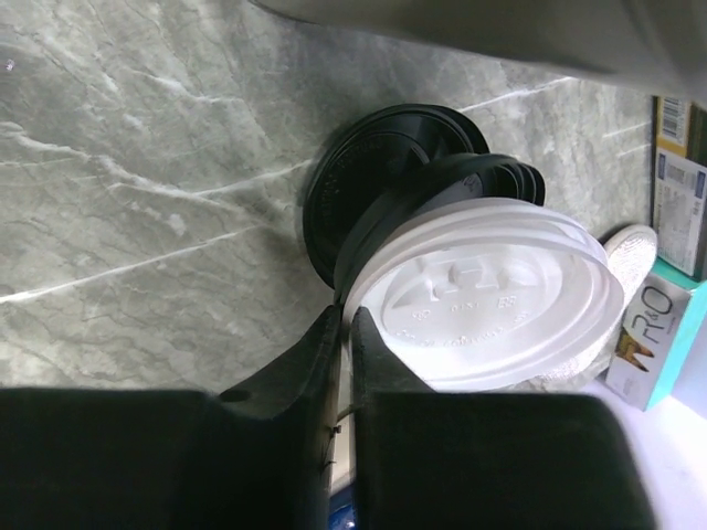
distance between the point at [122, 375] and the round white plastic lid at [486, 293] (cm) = 16
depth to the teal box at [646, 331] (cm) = 40
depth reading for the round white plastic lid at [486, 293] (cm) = 17
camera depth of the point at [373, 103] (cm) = 18
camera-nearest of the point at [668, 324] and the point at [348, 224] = point at [348, 224]
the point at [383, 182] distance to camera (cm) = 20
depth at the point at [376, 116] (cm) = 18
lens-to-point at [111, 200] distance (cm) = 15
